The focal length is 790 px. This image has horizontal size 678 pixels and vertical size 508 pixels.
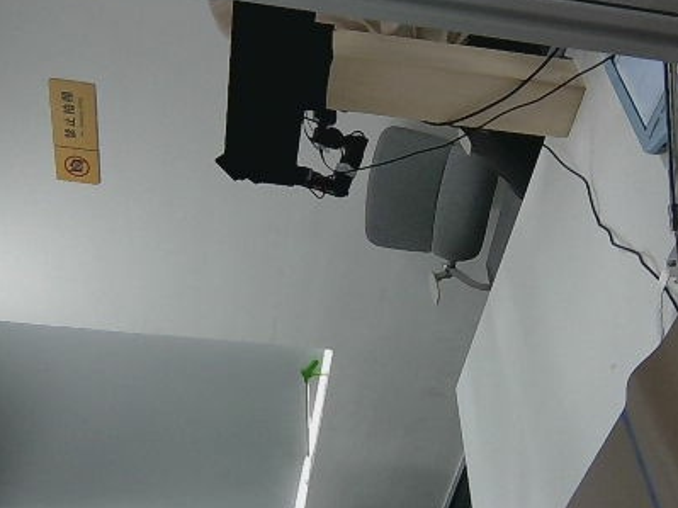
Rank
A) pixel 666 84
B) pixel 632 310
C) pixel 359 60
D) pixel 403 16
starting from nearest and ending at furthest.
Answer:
1. pixel 403 16
2. pixel 666 84
3. pixel 632 310
4. pixel 359 60

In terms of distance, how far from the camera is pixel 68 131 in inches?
106.73

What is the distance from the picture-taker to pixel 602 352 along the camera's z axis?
3.435 feet

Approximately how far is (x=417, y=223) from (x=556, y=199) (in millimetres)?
1400

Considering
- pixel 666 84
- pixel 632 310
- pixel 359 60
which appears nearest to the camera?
pixel 666 84

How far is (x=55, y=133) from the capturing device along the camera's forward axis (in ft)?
8.909

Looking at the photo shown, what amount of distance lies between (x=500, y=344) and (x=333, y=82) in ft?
1.994

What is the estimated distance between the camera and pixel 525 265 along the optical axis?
1380 mm

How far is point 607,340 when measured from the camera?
3.408 feet

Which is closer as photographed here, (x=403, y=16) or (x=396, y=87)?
(x=403, y=16)

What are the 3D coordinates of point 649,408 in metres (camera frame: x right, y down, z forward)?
(0.280, 0.139, 0.700)

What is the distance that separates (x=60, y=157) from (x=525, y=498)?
2.109 meters

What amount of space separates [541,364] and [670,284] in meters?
0.411

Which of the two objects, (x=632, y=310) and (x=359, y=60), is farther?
(x=359, y=60)

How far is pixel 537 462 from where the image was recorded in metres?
1.231

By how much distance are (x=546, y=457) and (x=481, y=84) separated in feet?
1.918

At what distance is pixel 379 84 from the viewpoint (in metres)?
1.205

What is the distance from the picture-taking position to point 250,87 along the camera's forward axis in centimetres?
120.4

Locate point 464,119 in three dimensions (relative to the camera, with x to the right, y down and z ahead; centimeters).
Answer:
(19.9, -21.3, 123.6)

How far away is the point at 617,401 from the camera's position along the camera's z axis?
39.17 inches

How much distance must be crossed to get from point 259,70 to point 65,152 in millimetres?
1779

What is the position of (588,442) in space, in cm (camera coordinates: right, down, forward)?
(34.0, 25.7, 106.0)
